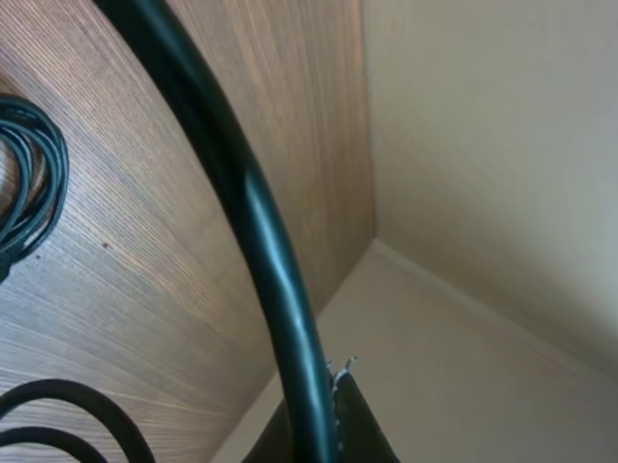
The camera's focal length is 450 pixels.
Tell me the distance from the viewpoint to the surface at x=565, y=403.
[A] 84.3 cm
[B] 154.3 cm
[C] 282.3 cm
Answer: A
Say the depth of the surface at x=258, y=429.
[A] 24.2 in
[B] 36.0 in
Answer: B
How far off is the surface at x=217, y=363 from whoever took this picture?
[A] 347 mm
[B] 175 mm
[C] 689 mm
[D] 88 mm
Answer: C
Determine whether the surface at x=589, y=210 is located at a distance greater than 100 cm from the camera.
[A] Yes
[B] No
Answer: B
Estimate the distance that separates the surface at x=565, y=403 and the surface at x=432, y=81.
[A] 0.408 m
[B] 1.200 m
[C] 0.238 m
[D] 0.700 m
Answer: D
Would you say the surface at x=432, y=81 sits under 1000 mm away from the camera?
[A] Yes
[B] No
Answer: A
